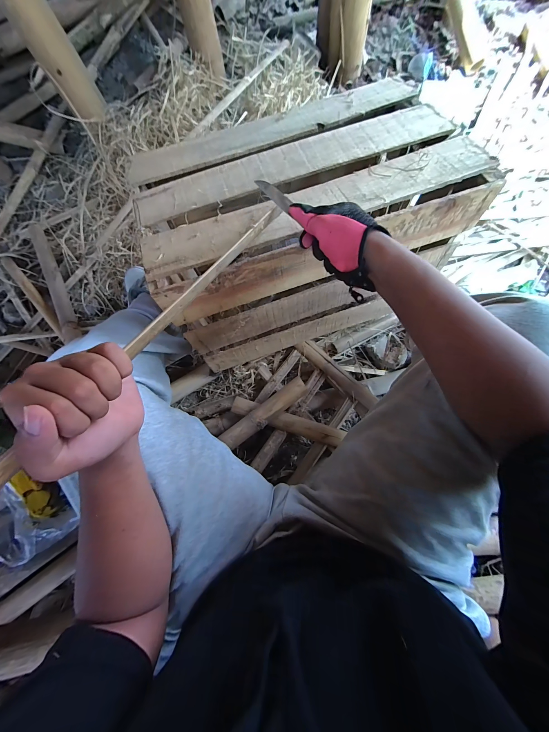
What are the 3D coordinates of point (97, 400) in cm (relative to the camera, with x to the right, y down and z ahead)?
(-13.5, 2.7, 19.7)

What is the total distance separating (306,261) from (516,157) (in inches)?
43.82

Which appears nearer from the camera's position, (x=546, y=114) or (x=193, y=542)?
(x=193, y=542)

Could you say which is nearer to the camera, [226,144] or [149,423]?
[149,423]

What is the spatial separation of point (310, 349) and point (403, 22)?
4.890ft

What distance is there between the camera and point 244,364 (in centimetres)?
74.5

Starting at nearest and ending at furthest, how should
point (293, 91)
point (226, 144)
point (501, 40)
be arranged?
point (226, 144)
point (293, 91)
point (501, 40)

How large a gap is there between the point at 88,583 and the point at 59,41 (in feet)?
4.178

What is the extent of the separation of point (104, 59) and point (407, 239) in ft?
4.796

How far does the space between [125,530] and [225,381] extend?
19.66 inches

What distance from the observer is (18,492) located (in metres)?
0.553

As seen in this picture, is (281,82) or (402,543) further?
(281,82)

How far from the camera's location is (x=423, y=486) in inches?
12.57

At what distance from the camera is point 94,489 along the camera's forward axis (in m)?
0.254

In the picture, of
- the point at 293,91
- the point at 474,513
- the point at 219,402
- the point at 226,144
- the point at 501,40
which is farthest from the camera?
the point at 501,40

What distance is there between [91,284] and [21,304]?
0.739ft

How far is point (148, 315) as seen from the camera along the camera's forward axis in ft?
2.023

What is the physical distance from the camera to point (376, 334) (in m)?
0.763

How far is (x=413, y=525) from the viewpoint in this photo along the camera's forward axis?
12.79 inches

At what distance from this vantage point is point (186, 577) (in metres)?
0.334

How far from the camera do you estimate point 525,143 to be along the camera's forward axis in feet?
3.072

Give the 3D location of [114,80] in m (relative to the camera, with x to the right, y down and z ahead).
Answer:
(-0.690, -1.228, 1.115)

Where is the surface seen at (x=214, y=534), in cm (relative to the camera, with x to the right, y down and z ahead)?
(-8.2, 22.8, 35.2)
